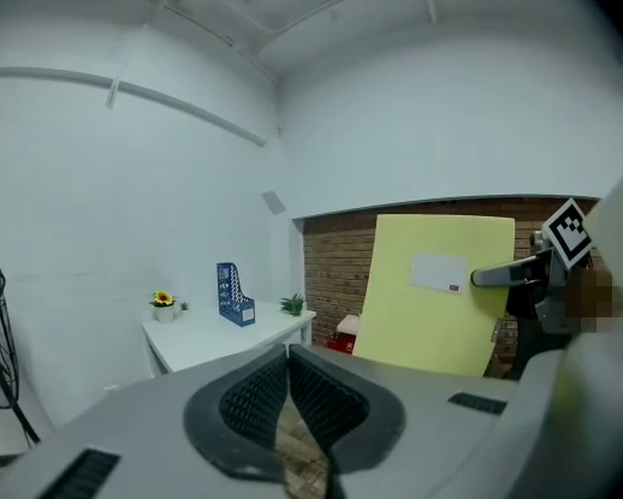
What distance is there between the surface at (350, 322) and the blue file holder near (232, 295)?

Just about 869 millimeters.

Estimate the true distance between the surface at (241, 249) and the surface at (195, 106).

Just about 1088 millimeters.

I want to know how far the surface at (330, 251) is from the surface at (143, 141).

~1546 millimeters

